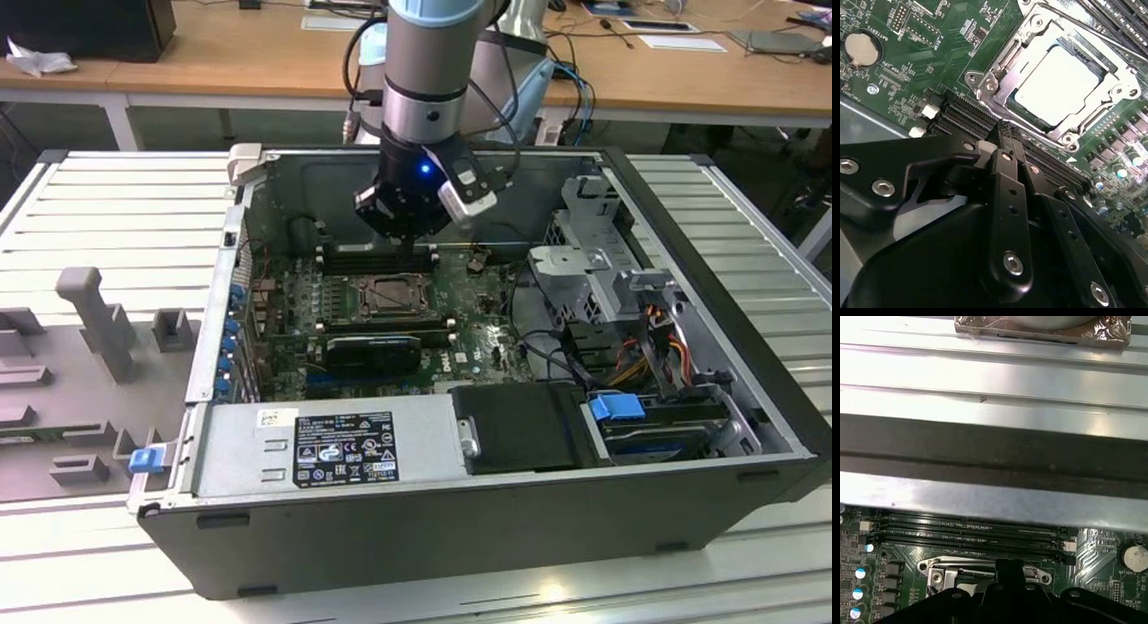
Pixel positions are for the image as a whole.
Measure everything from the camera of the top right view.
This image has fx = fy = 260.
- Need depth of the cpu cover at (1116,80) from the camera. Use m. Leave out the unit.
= 0.162
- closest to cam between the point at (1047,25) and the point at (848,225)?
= point at (848,225)
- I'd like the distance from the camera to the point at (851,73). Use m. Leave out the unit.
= 0.167
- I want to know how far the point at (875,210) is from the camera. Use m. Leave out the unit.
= 0.064
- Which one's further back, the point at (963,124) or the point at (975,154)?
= point at (963,124)
